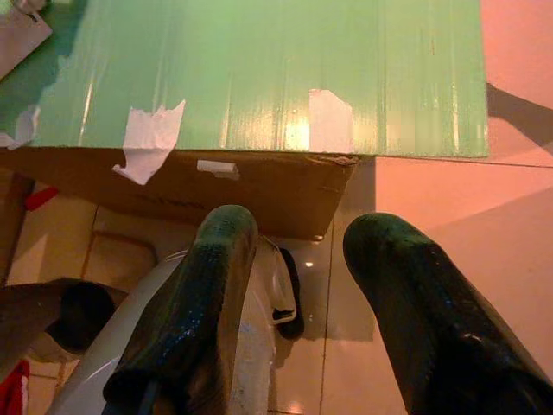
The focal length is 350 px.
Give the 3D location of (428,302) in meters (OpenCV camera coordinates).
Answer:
(0.028, 0.018, 0.063)

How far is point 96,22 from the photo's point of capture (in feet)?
1.014

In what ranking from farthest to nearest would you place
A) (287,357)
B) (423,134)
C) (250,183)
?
1. (287,357)
2. (250,183)
3. (423,134)

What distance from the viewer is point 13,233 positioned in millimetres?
783

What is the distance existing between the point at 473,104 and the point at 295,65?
137mm

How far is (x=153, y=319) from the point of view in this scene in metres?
0.060

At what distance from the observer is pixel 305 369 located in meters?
0.662

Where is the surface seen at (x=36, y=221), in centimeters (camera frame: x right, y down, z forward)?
(-55.6, 4.2, 81.4)

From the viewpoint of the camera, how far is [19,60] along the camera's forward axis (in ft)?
0.995

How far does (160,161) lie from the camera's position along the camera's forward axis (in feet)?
0.885

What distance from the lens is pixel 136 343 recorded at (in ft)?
0.191

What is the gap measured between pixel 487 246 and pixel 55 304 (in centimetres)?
74.3

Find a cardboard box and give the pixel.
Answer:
(174,186)

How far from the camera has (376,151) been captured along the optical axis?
0.838 feet

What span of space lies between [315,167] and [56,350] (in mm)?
371

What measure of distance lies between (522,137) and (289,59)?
70.3 cm

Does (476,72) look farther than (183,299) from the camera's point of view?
Yes
